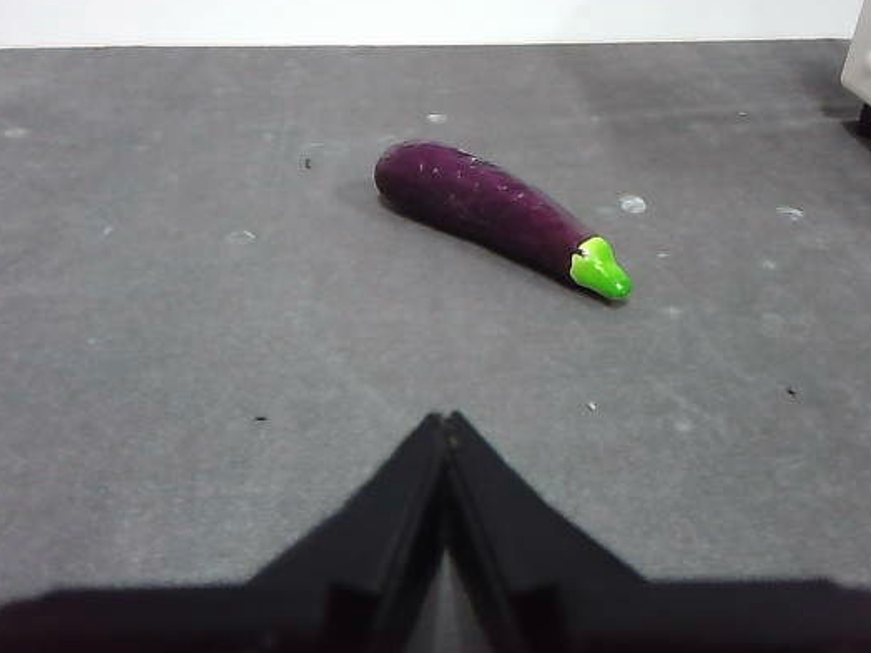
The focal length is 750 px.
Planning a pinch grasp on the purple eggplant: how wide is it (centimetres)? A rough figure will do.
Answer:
It's about 4 centimetres across.
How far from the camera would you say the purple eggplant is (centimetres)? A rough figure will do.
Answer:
I'd say 39 centimetres.
